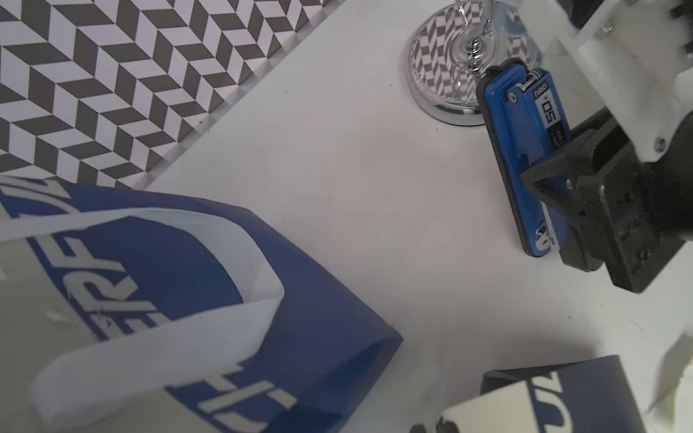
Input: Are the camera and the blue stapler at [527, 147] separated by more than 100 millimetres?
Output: Yes
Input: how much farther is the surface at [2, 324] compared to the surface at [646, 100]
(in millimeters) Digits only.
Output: 34
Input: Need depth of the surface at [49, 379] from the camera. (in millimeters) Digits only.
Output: 143
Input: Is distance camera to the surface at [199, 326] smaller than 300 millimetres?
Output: Yes
